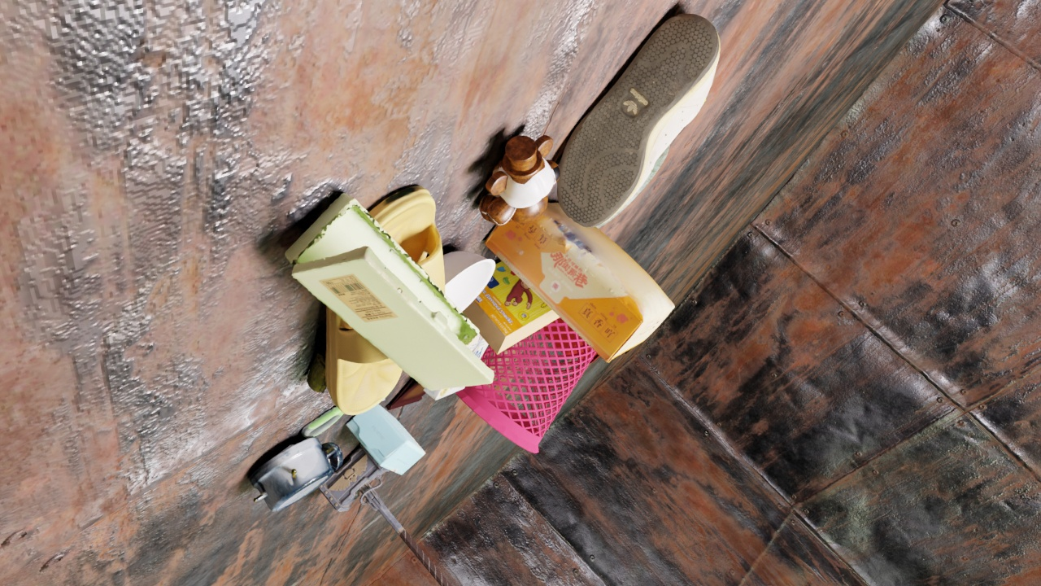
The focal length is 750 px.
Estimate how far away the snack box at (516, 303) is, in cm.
92.2
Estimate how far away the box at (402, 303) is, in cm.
58.3
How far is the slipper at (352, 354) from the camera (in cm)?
67.1
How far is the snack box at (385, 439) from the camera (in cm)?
105.3
